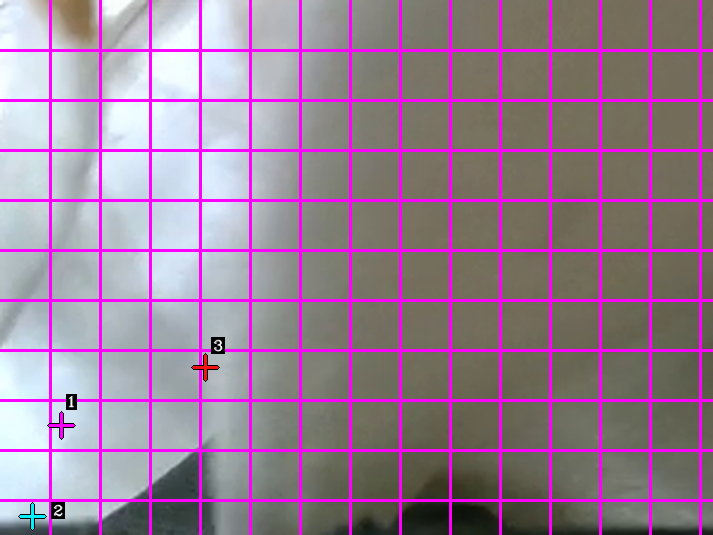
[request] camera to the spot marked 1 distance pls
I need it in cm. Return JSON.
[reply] {"estimate_cm": 16.1}
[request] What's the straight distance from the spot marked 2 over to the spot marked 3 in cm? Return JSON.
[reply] {"estimate_cm": 3.9}
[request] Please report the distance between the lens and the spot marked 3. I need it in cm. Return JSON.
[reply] {"estimate_cm": 15.8}
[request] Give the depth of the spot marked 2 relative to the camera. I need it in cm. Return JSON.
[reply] {"estimate_cm": 15.9}
